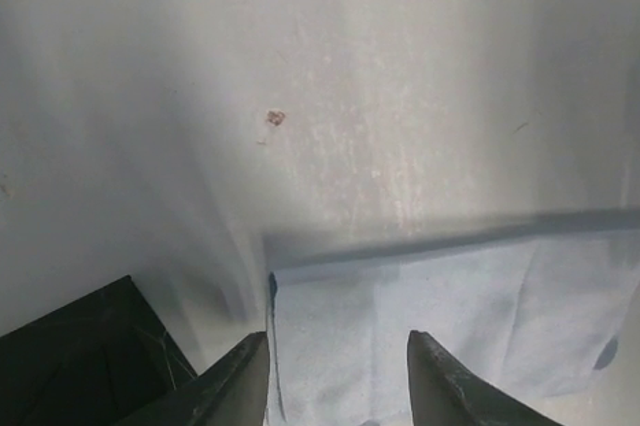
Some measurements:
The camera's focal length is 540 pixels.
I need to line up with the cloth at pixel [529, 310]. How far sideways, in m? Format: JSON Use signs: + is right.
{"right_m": 0.069}
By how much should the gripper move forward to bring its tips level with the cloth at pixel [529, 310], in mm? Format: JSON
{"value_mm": 27}
